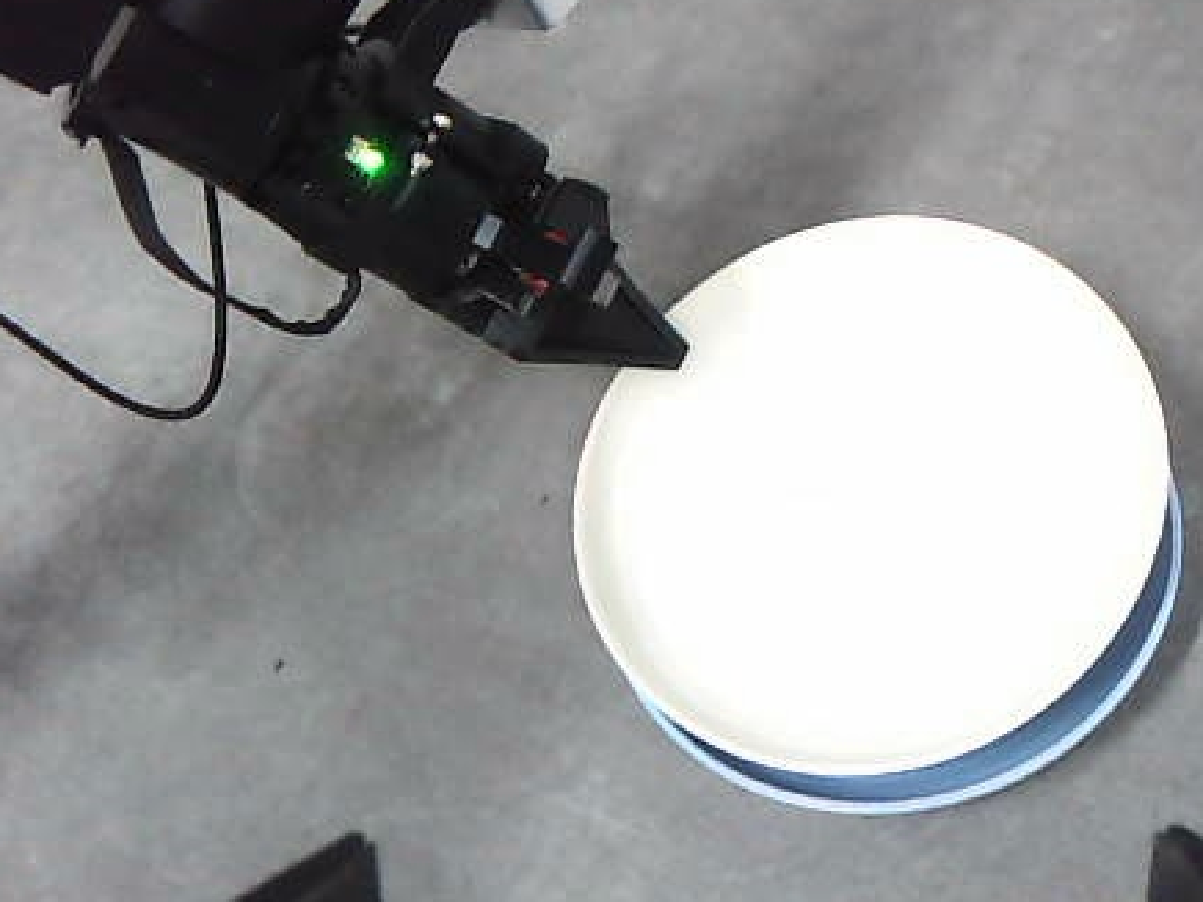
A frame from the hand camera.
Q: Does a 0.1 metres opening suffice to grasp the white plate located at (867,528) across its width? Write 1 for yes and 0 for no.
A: 0
